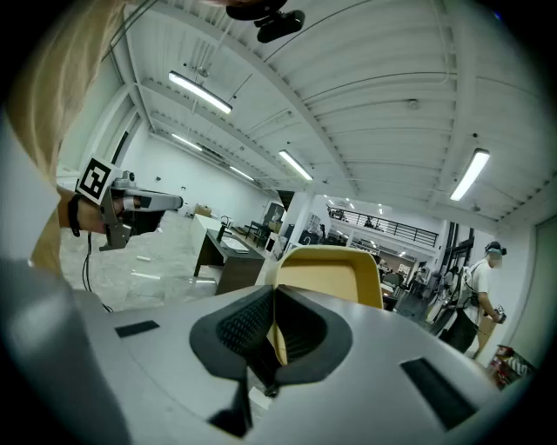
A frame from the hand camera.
**I want to know how far the spot at pixel column 285, row 201 is from the camera. Roughly is fine.**
~526 cm.

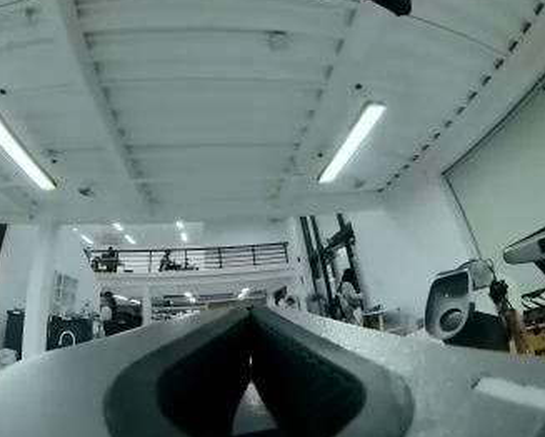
**I want to know how far the spot at pixel column 242, row 259 is from the camera. Roughly is fine.**
~485 cm.

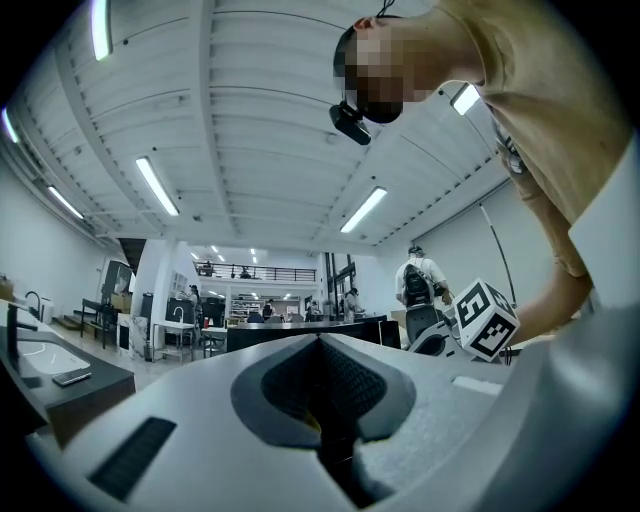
**I want to know how far the spot at pixel column 240, row 159 is from the camera. Roughly is fine.**
~160 cm.

